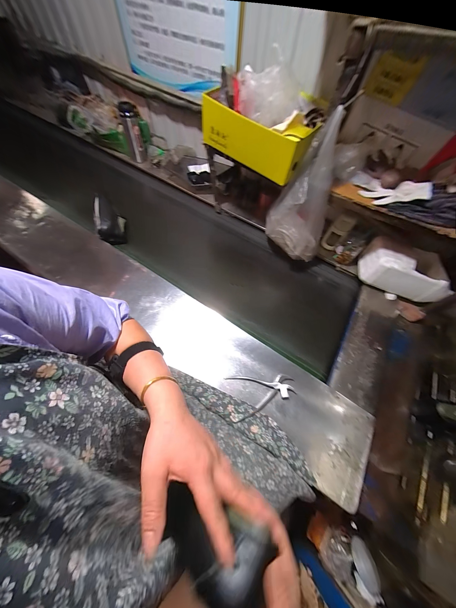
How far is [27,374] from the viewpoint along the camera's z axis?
181mm

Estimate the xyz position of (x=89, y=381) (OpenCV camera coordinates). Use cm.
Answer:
(-17.8, 10.0, 25.3)

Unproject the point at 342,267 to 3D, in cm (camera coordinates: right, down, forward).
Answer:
(48.6, -15.5, 83.2)

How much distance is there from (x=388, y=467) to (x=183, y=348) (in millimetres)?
649

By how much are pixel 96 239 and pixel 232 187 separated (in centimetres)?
64.3

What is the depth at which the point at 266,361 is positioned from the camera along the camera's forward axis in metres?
0.573

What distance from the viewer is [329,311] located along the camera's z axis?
72.0cm

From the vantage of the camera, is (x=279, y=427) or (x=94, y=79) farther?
(x=94, y=79)

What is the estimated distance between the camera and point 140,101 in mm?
955

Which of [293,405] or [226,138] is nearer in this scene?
[293,405]

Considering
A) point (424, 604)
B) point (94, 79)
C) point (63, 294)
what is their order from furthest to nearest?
point (94, 79) → point (424, 604) → point (63, 294)

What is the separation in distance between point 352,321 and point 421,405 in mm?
311

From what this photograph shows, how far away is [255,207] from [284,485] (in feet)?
3.439

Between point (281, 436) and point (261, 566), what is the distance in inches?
11.70

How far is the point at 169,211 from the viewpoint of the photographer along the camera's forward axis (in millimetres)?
1016

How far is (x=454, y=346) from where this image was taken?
0.624m

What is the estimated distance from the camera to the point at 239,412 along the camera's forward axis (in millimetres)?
502

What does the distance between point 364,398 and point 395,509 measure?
9.93 inches

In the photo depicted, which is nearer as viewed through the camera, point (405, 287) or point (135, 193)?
point (405, 287)

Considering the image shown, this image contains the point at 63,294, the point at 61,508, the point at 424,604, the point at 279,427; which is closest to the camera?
the point at 61,508

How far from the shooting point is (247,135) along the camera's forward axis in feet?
1.730

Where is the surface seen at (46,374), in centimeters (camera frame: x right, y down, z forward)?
(-18.2, 7.1, 19.8)

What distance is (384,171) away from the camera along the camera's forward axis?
0.615 meters
